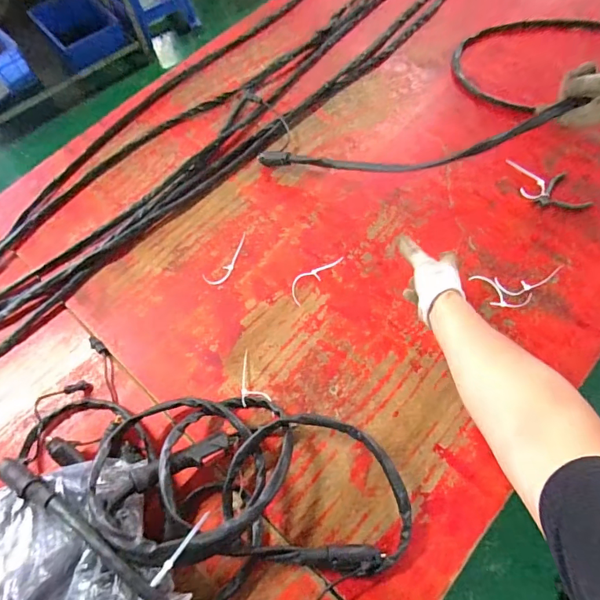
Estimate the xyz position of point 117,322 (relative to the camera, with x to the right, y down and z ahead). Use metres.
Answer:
(-0.361, 0.045, 0.808)

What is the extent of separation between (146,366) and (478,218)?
0.739 meters

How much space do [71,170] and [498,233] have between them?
38.58 inches

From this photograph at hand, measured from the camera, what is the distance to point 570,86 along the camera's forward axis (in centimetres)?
59.4

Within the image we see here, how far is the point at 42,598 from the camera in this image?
0.509 meters

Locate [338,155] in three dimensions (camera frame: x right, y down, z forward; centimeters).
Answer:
(9.0, -33.8, 95.6)

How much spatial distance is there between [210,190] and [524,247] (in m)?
0.684

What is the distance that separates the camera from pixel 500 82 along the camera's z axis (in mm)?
1022

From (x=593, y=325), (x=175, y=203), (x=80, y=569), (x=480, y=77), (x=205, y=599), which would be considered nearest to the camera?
(x=80, y=569)

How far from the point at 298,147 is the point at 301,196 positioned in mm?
139

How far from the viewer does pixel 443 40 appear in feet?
3.916

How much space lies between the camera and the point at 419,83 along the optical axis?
1.048m

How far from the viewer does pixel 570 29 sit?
41.53 inches

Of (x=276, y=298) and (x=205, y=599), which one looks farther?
(x=276, y=298)

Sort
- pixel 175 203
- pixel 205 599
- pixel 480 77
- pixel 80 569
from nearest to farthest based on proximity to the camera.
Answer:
1. pixel 80 569
2. pixel 205 599
3. pixel 175 203
4. pixel 480 77

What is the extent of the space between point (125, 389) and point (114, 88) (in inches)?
81.31

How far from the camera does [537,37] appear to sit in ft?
3.488

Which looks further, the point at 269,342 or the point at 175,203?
the point at 175,203

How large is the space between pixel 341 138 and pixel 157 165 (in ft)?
1.448

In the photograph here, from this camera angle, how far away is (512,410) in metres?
0.395

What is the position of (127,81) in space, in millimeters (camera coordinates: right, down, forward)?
(-926, -1171, 2191)

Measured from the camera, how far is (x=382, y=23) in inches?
44.79

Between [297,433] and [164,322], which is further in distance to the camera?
[164,322]
